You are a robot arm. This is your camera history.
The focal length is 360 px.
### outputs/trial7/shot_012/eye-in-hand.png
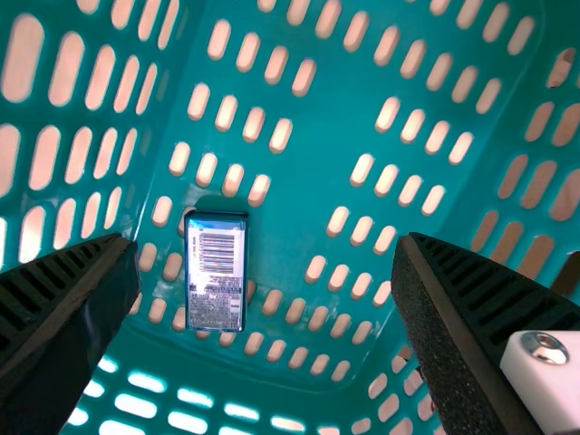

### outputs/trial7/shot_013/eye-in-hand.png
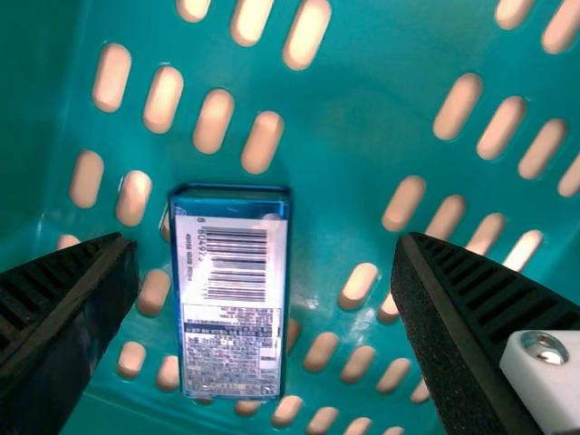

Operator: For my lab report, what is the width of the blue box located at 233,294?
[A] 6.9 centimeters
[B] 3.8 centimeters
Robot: B
